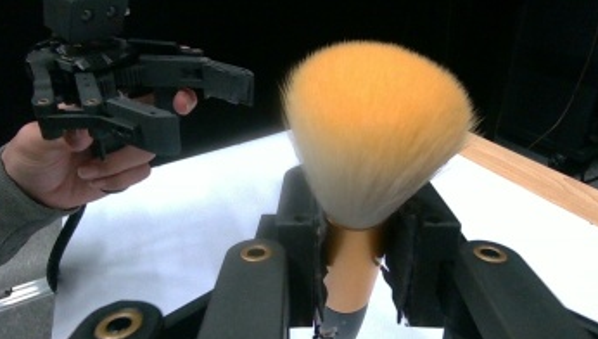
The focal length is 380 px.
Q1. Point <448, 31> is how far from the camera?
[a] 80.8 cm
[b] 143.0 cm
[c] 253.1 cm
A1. b

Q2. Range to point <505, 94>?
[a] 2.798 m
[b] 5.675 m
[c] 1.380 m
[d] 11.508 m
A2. c

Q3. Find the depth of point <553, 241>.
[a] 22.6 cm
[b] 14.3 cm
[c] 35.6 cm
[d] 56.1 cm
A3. c

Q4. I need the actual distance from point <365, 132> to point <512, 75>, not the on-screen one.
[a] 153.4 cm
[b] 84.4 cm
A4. a

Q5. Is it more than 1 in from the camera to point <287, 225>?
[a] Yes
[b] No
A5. a

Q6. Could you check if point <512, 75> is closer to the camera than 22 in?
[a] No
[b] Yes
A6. a

